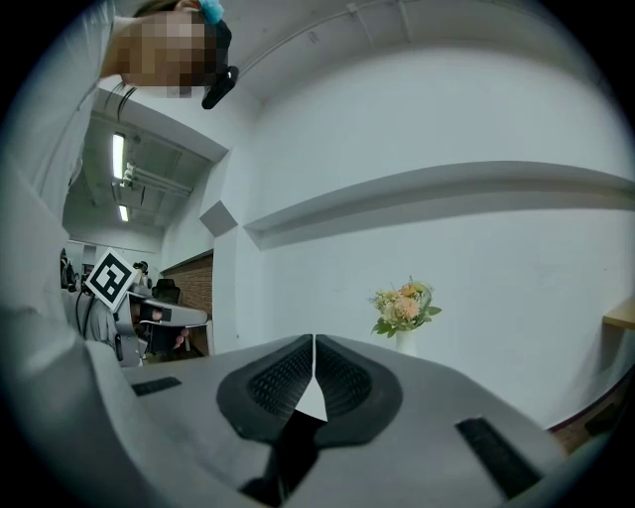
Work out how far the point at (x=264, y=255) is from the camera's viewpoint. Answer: 40.0 in.
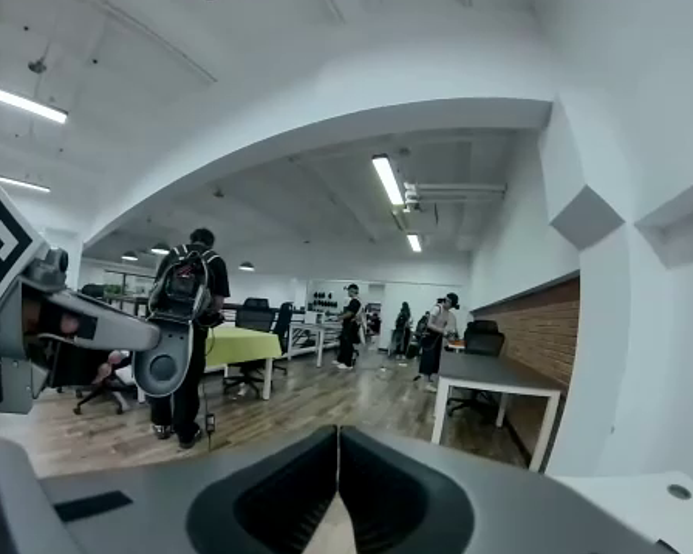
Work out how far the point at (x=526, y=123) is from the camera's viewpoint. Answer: 37.4 in.
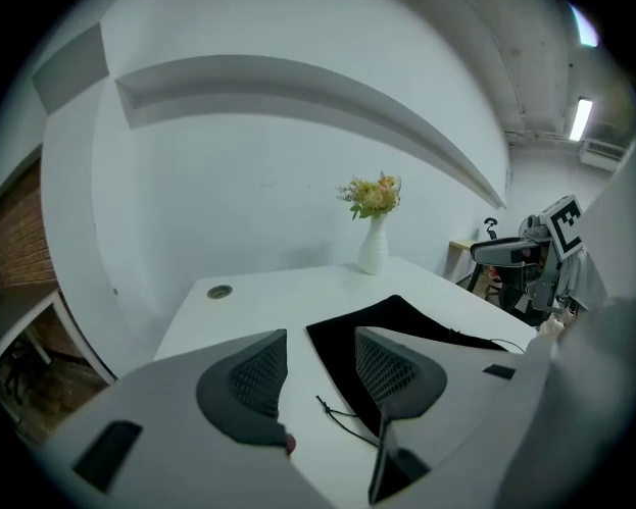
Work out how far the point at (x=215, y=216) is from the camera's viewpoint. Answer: 20.3 in.
